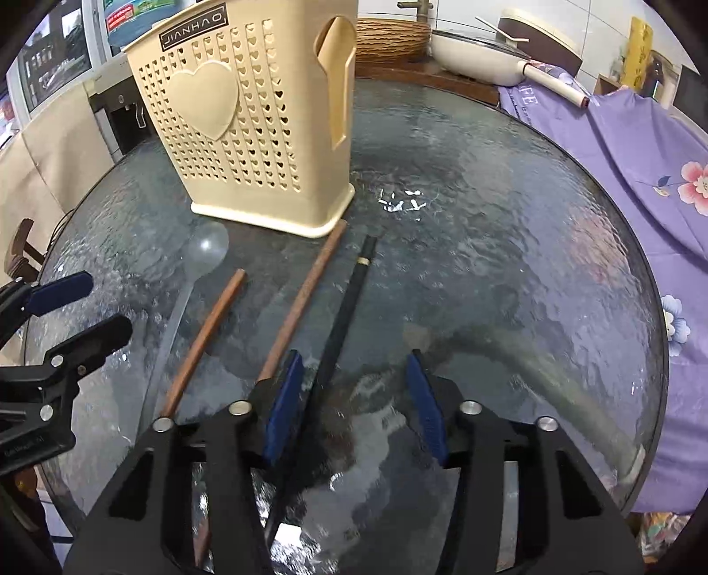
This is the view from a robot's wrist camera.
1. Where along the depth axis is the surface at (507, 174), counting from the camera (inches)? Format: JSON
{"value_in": 9}
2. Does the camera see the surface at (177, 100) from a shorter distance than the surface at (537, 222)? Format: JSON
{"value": true}
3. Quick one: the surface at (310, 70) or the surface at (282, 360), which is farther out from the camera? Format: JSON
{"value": "surface at (282, 360)"}
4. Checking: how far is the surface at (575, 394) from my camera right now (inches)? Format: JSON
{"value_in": 4}
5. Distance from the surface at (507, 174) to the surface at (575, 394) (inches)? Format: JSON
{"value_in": 9}
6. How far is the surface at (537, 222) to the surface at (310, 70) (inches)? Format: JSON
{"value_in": 8}
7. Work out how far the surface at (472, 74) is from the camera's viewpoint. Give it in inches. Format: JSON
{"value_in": 19}
